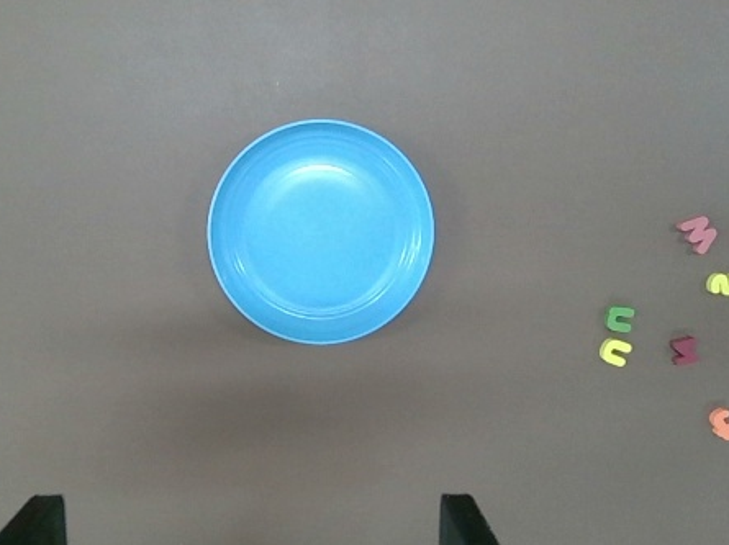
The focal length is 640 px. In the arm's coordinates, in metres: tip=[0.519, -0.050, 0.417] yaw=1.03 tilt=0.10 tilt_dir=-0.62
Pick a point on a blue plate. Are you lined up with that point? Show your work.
Blue plate: at (320, 228)
Where the gripper would land: (287, 249)
Error right in the image ≈ 0.030 m
Error up in the image ≈ 0.018 m
Image right, in the arm's axes = (cos(yaw), sin(yaw)) = (cos(1.03), sin(1.03)) = (0.515, 0.857)
Image up, in the arm's axes = (-sin(yaw), cos(yaw)) = (-0.857, 0.515)
Move = error right × image right + error up × image up = 0.030 × (0.515, 0.857) + 0.018 × (-0.857, 0.515) = (0.000, 0.035) m
New position = tip + move = (0.519, -0.050) + (0.000, 0.035) = (0.519, -0.015) m
Length of the move = √(0.000² + 0.035²) = 0.035 m
Lined up (within 0.02 m)? 0.035 ≥ 0.02, so no
